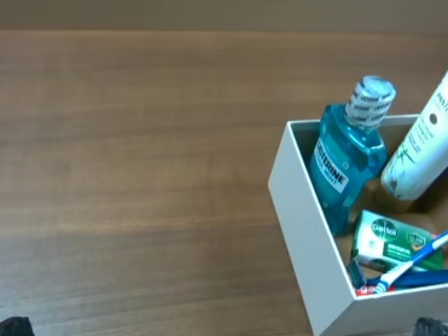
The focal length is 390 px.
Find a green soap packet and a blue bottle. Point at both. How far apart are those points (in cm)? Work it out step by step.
Green soap packet: pixel (388, 241), depth ~ 40.1 cm
Blue bottle: pixel (348, 158), depth ~ 34.3 cm
Offset in the image plane ~ 9.9 cm
Depth offset = 40.1 - 34.3 = 5.8 cm
Total distance = sqrt(offset in the image plane**2 + depth offset**2) = sqrt(9.9**2 + 5.8**2) = 11.5 cm
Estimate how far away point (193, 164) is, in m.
0.472
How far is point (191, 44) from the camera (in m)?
0.620
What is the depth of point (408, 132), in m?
0.422
